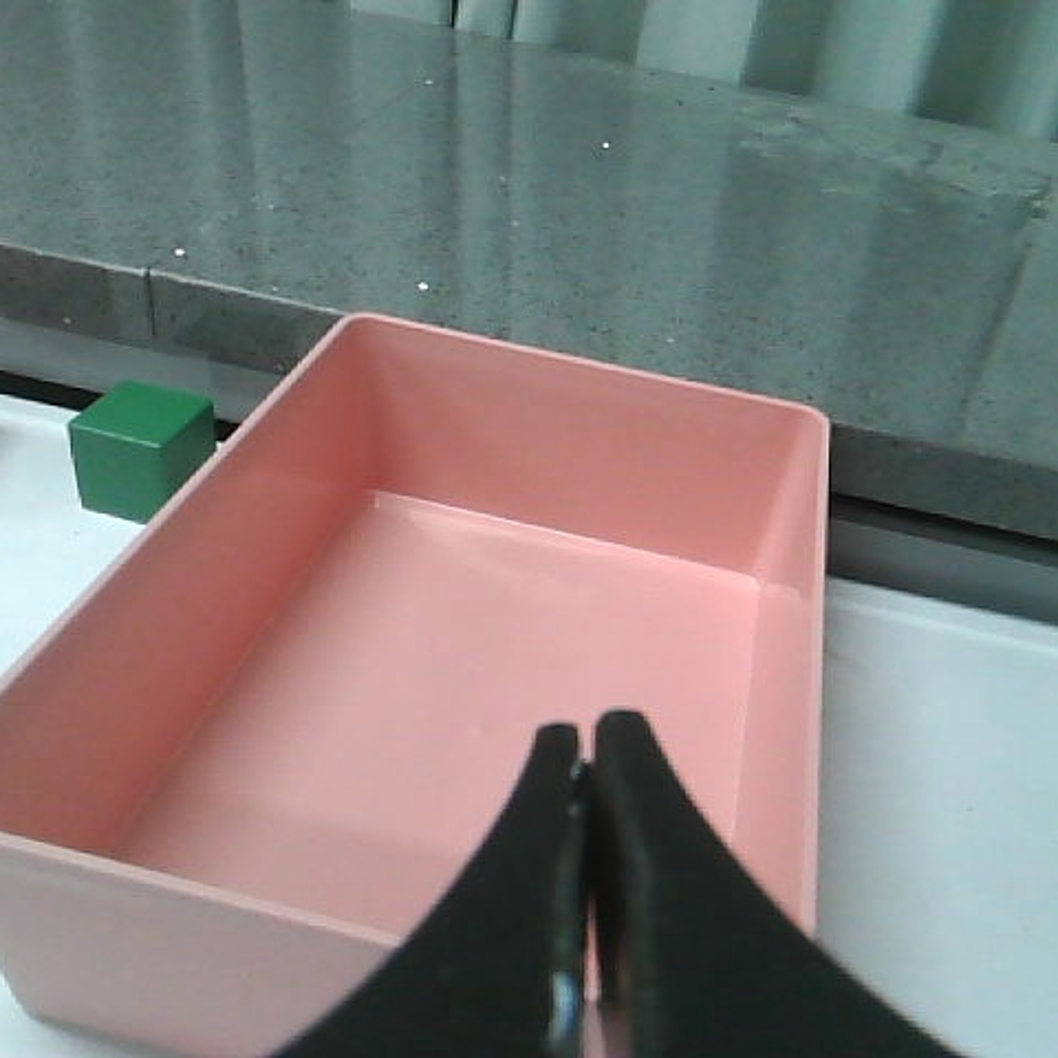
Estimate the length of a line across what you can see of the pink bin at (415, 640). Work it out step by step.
Physical span ≈ 25.2 cm
Opposite edges: (4, 679), (821, 700)
Span in pixels = √((821 - 4)² + (700 - 679)²) = 817 px
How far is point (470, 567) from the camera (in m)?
0.541
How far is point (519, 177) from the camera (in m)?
0.756
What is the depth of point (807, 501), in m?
0.482
